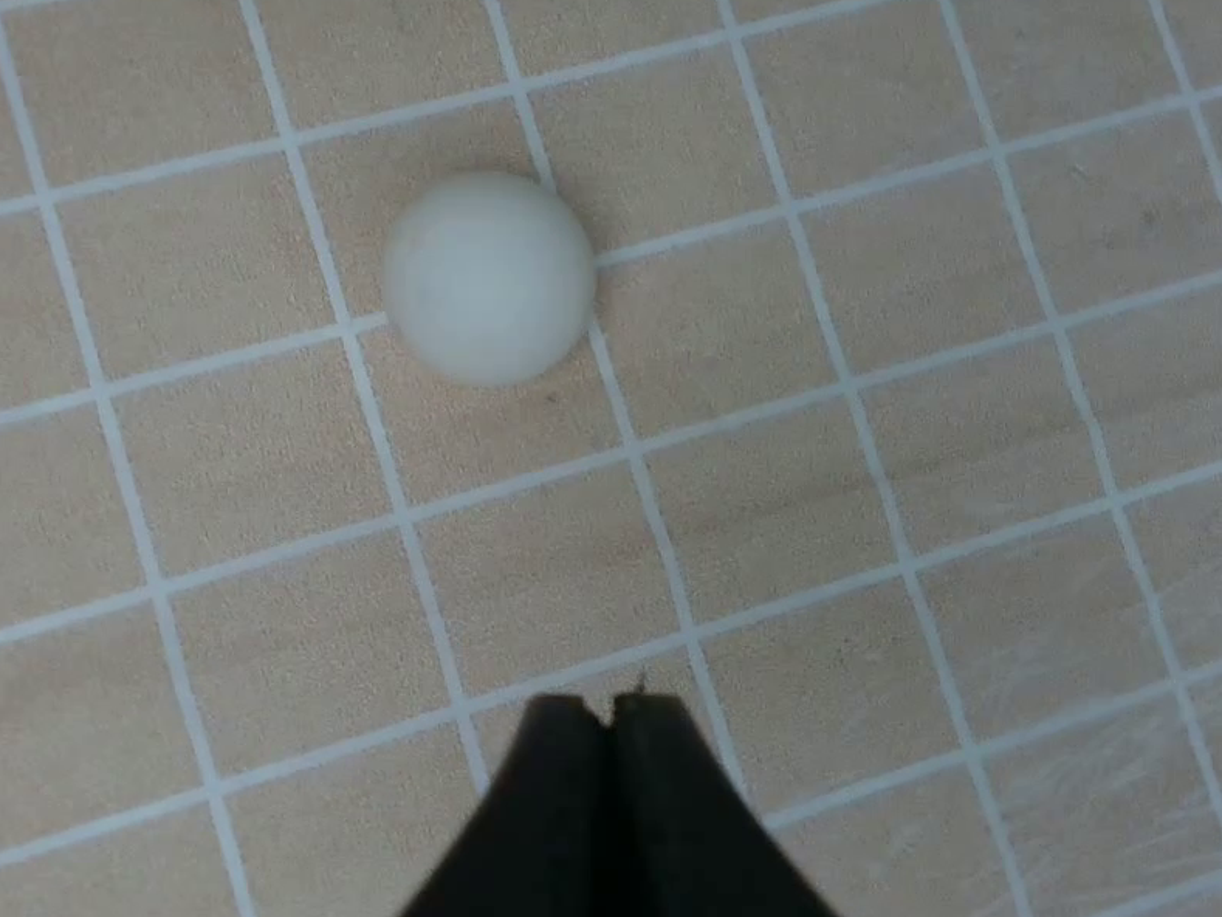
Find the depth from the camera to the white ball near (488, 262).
about 0.247 metres
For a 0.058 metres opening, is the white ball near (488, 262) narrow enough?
yes
